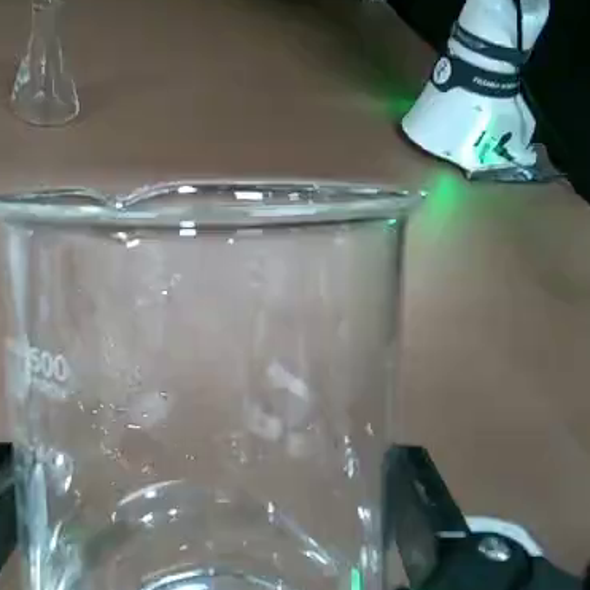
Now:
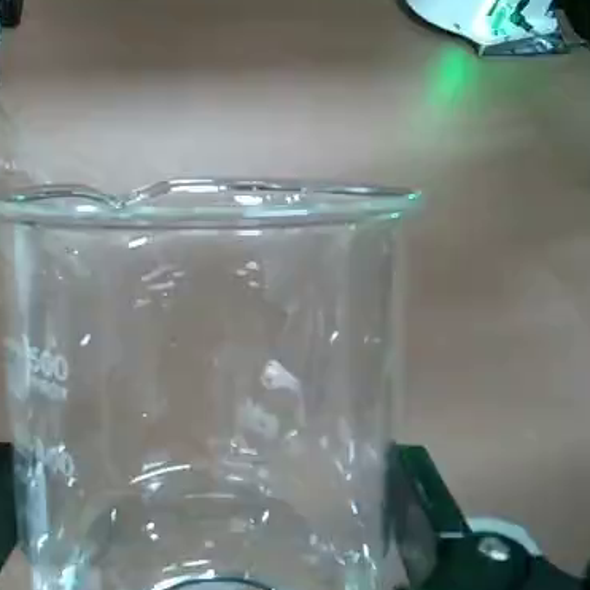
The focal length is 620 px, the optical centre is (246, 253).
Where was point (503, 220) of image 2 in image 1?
[486, 323]
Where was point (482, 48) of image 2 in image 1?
[470, 173]
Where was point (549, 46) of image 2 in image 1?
[530, 176]
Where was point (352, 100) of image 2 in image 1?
hidden
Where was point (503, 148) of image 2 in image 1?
[487, 261]
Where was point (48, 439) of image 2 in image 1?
moved
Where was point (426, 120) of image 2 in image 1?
[419, 231]
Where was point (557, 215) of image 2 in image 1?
[536, 322]
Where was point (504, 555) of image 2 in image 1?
on the gripper
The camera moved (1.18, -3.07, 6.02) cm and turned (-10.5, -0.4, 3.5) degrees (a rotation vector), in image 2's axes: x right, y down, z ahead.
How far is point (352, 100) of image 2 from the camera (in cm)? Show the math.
Match in image 1: hidden, so can't triangulate
Depth ≈ 69.8 cm
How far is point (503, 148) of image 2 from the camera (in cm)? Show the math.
Match in image 1: (487, 261)
Lens distortion: small
Corrected for the turn = (487, 261) rotated by (10.5, 0.4, -3.5) degrees = (493, 131)
Shift in y = 131 - 148 = -17 px
Pixels from centre = 131 - 253 = -122 px
Depth = (focal length · move down - pixels from centre · move ahead) / shift = (620 · (-3.07) - (-122) · 6.02) / (-17) = (-1903.4 - (-734.44)) / (-17) = -1168.96 / (-17) = 68.8 cm
